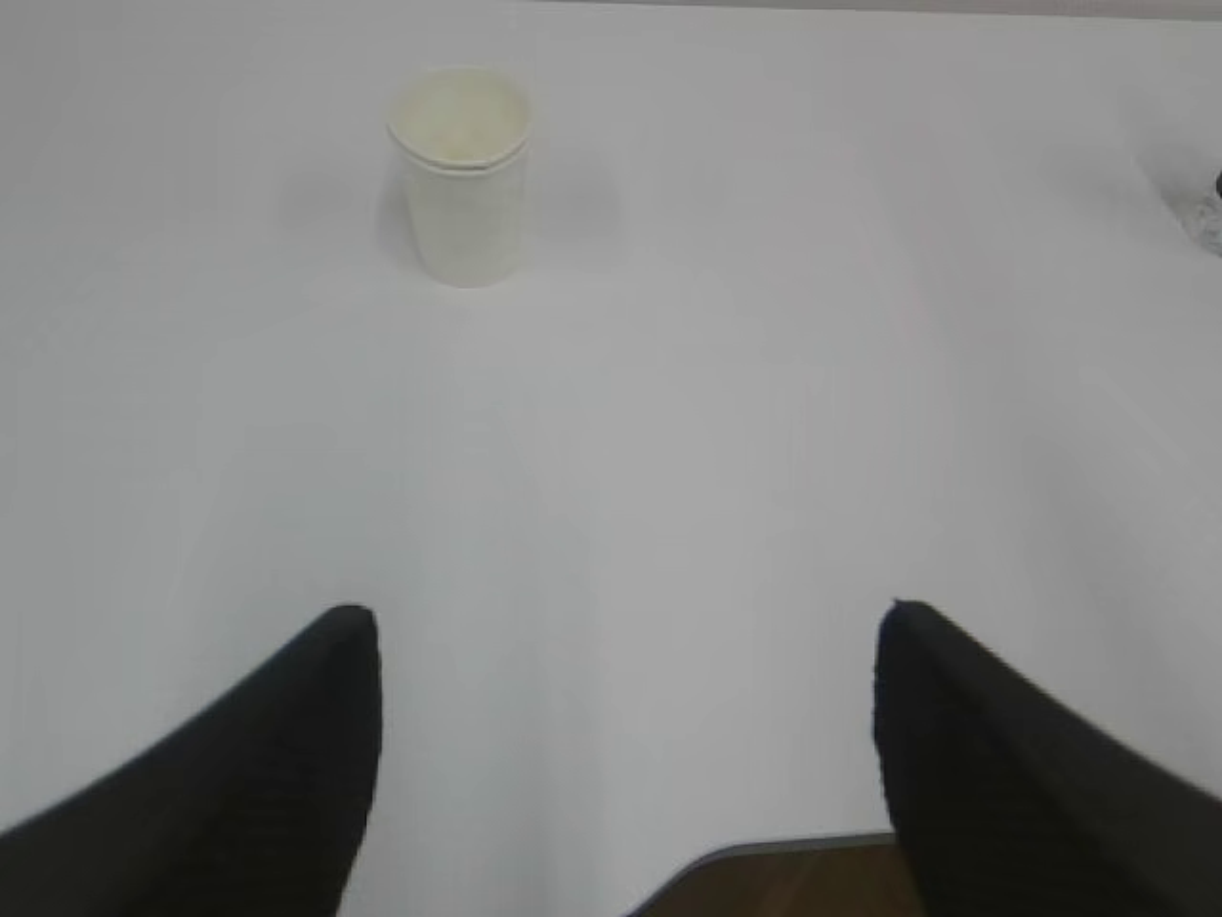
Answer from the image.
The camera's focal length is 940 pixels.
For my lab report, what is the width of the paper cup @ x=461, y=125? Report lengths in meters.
roughly 0.056 m

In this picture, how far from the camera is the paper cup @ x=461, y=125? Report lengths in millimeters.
roughly 481 mm

